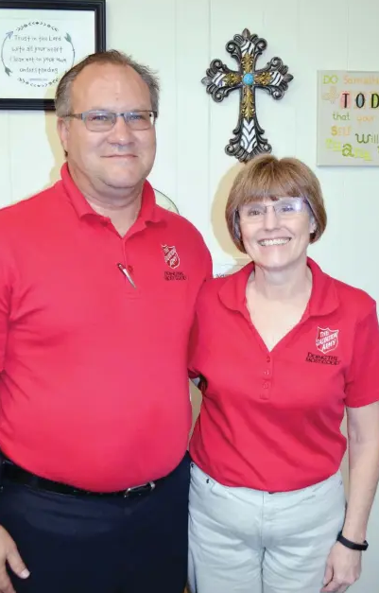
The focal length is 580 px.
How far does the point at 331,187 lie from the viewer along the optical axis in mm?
1931

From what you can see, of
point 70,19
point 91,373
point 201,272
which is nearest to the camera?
point 91,373

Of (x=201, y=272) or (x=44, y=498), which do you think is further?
(x=201, y=272)

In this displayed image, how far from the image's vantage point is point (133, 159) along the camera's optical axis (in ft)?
3.93

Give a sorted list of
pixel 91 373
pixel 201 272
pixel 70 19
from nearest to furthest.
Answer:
pixel 91 373 < pixel 201 272 < pixel 70 19

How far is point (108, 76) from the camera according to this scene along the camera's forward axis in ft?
3.96

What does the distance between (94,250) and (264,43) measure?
1.02 metres

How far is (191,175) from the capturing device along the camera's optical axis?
1862mm

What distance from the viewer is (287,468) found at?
1200 mm

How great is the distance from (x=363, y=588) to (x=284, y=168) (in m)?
1.58

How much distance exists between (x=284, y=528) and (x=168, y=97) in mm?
1284

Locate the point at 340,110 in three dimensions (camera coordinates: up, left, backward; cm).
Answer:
(59, -48, -190)

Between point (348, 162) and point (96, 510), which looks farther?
point (348, 162)

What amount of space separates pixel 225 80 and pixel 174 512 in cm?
126

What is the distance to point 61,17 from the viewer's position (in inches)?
68.0

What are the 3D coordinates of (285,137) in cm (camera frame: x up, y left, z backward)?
(51, -31, -189)

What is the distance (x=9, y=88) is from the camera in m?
1.73

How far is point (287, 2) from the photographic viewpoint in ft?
6.06

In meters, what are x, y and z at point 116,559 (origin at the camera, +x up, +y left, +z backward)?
(-0.55, 0.15, -1.19)

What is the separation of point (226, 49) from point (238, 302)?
3.09 ft

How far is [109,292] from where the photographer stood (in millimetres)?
1163

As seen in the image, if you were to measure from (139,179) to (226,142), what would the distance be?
0.72 metres

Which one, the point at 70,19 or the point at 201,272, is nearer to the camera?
the point at 201,272
